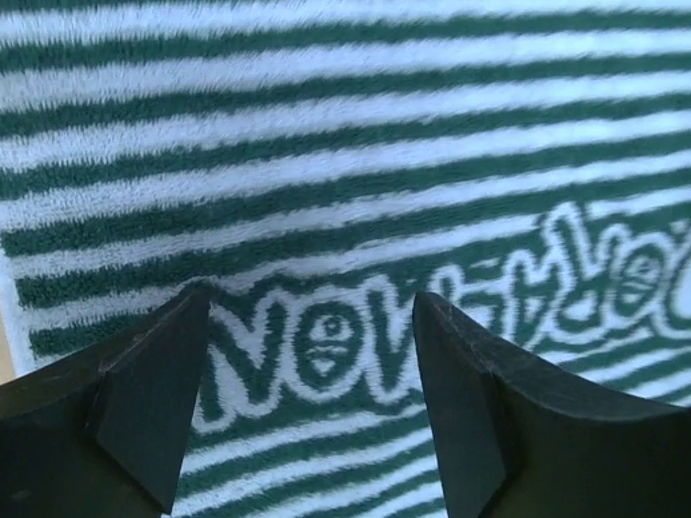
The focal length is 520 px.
(1) Out of the surface at column 656, row 481 and the surface at column 23, row 318, which one is the farther away?
Solution: the surface at column 23, row 318
(2) distance from camera to the surface at column 76, row 386? Round it. Say it as you would aloud.
Solution: eight centimetres
(3) Judge whether the surface at column 418, row 283 lies more than 30 centimetres away from the camera.
Solution: nope
(4) At what distance from the camera does the surface at column 134, row 202 appear? Round it. Say it as you would aloud.
Solution: fourteen centimetres
(5) what is distance between the surface at column 418, row 283 and the surface at column 23, row 318
Round it. Say it as you would aloud.
Solution: twelve centimetres
